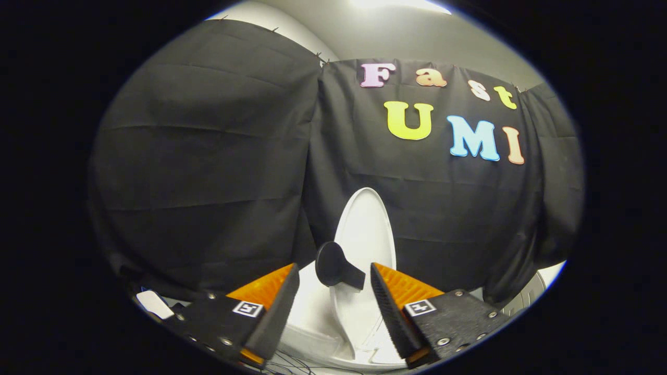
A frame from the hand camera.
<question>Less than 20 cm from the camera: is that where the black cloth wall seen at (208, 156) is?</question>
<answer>no</answer>
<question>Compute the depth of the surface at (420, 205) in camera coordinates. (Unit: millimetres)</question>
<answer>863</answer>
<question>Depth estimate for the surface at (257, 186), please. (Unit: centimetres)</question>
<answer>73.1</answer>
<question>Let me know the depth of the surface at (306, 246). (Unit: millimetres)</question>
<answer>1018</answer>
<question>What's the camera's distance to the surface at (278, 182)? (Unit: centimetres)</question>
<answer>83.2</answer>
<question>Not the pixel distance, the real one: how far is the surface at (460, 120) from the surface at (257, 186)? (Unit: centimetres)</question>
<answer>122.4</answer>
